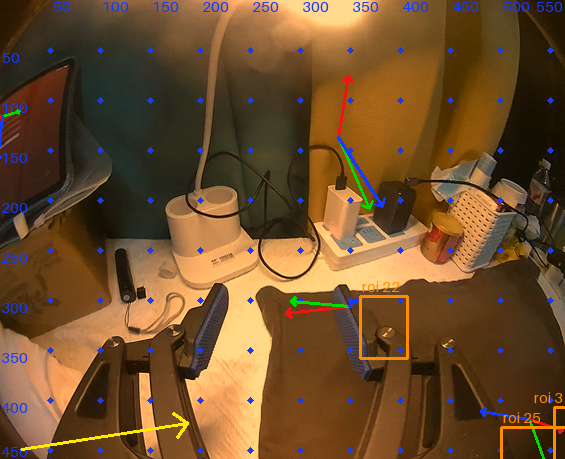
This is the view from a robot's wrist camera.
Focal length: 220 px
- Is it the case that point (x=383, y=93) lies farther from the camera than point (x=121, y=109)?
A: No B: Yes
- B: Yes
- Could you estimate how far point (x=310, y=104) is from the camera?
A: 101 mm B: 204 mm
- B: 204 mm
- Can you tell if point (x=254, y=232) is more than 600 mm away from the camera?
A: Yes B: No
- B: No
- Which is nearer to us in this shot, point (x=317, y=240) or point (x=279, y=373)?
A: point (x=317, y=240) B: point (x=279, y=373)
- B: point (x=279, y=373)
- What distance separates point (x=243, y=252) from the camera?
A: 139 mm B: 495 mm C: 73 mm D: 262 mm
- D: 262 mm
